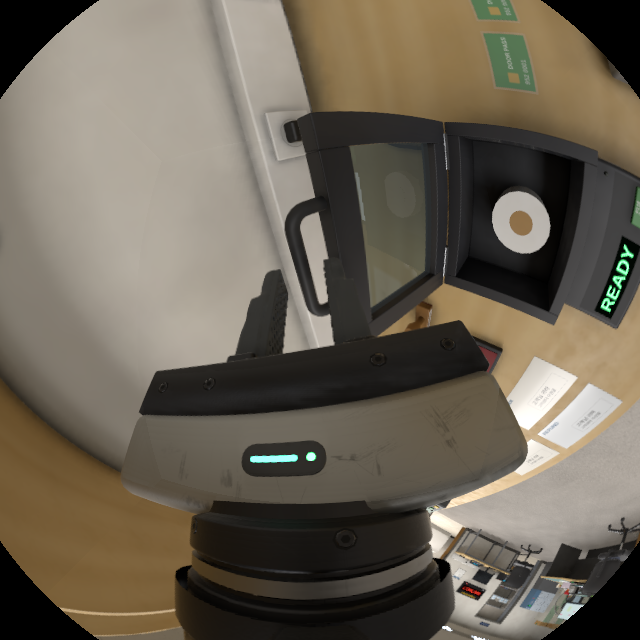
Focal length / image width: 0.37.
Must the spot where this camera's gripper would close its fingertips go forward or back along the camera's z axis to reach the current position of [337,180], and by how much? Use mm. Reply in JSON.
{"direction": "back", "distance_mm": 21}

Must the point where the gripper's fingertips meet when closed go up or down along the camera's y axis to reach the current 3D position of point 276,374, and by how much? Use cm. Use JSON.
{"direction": "down", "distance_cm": 4.3}

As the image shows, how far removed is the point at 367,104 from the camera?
25.8 centimetres

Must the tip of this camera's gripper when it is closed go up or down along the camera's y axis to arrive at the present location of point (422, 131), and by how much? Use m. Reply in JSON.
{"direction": "up", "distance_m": 0.136}

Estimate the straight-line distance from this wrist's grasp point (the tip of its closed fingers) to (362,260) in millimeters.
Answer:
51

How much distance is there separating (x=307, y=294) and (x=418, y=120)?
7.09 inches

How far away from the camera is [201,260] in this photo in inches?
12.53

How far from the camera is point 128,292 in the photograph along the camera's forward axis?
25.0 cm

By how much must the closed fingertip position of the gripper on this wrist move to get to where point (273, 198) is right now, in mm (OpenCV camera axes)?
(-63, -162, 177)

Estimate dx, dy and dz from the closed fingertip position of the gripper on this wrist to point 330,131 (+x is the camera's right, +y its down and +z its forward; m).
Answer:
(0.016, -0.085, -0.041)

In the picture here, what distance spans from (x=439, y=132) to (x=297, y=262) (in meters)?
0.195

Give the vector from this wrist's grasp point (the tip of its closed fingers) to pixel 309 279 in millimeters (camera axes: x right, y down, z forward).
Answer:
(3, 1, 6)

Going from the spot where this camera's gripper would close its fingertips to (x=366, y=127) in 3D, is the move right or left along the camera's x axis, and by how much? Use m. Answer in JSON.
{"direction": "right", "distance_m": 0.041}

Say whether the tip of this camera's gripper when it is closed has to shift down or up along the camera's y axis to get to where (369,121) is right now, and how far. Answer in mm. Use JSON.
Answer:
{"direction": "up", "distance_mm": 107}

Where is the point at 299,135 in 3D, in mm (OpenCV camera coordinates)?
(-30, -271, 269)

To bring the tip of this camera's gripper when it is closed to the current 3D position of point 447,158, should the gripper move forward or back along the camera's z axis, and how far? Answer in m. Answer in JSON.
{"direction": "forward", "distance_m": 0.025}

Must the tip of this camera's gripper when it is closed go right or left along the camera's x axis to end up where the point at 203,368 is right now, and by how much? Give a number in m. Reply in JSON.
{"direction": "left", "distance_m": 0.029}

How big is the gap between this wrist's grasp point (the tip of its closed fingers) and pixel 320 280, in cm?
31.7

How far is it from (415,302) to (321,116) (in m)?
0.209

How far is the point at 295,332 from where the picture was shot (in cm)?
52.3
